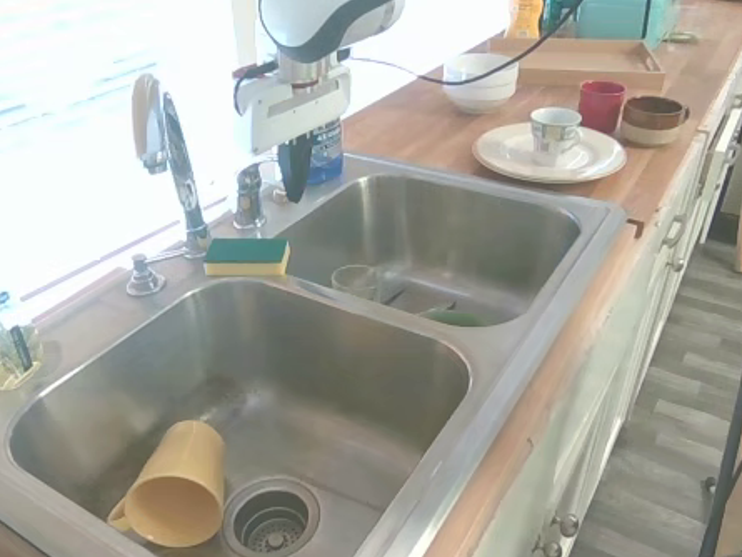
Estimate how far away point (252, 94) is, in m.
0.74
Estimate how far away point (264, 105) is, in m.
0.76
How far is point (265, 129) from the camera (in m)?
0.78
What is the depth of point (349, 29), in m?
0.64
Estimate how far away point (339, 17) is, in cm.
61.0
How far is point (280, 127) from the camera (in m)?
0.80
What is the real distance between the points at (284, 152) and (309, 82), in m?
0.10
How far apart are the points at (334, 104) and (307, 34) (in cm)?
24.5
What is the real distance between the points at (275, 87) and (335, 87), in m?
0.12
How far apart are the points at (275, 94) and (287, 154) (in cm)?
9.6
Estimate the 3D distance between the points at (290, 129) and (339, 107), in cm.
10.0
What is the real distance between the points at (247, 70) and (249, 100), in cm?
3.3
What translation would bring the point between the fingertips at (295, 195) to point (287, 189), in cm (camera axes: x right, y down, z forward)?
-1.0, -0.7, -1.2
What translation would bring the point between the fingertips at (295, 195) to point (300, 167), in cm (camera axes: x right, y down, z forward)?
1.0, -3.4, -2.9
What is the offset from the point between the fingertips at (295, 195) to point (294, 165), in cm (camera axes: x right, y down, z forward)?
0.3, -3.3, -4.4
